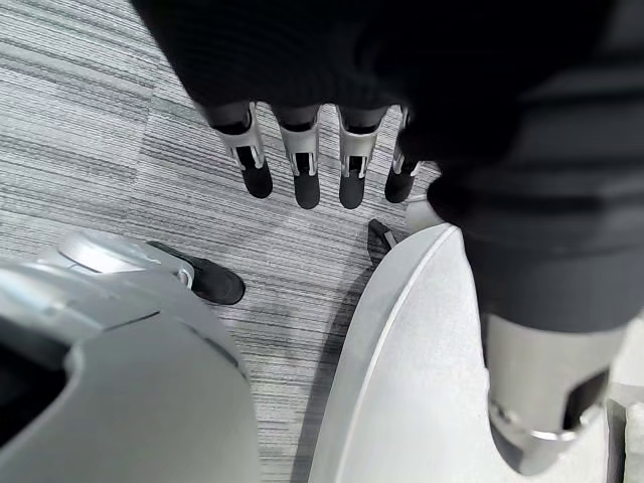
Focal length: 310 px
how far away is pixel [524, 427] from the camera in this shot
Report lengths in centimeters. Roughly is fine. 7 cm
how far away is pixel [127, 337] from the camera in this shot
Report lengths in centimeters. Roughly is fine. 12 cm
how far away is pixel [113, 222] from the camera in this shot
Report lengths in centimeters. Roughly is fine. 50 cm
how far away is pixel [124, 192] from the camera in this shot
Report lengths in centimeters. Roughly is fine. 50 cm
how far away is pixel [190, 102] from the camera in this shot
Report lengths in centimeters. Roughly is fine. 51 cm
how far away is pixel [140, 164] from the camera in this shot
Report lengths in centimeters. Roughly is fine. 50 cm
